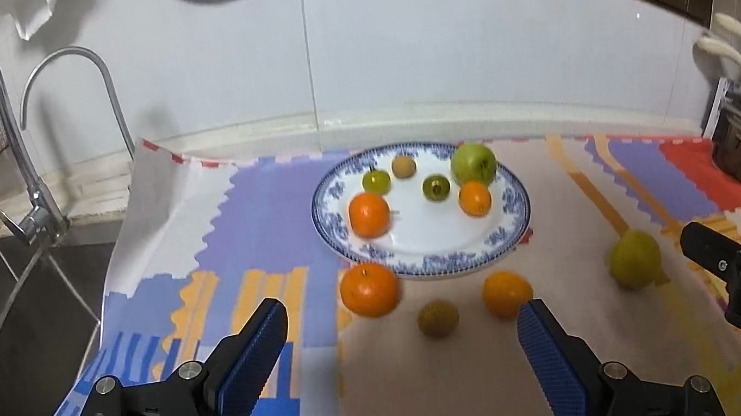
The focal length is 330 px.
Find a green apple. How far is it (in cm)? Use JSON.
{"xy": [474, 161], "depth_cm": 33.3}
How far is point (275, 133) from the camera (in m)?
0.399
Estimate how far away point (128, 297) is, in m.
0.242
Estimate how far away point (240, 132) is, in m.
0.396
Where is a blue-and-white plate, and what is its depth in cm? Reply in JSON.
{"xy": [431, 239], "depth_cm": 29.7}
